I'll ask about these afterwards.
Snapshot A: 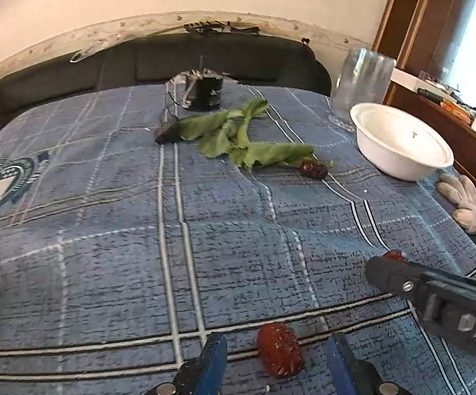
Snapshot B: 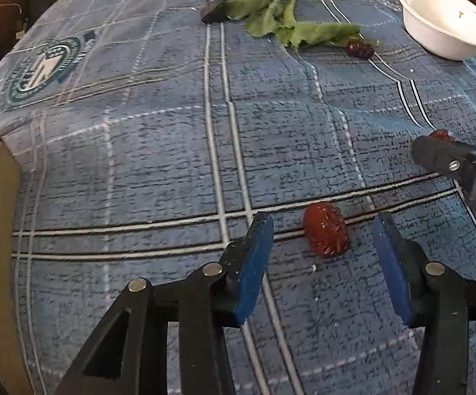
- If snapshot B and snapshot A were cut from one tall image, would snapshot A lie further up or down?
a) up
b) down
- a
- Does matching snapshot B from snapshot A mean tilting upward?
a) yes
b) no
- b
